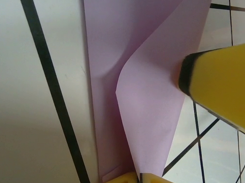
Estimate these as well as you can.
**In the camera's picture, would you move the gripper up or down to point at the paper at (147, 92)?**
up

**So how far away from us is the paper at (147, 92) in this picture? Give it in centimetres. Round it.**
approx. 10 centimeters

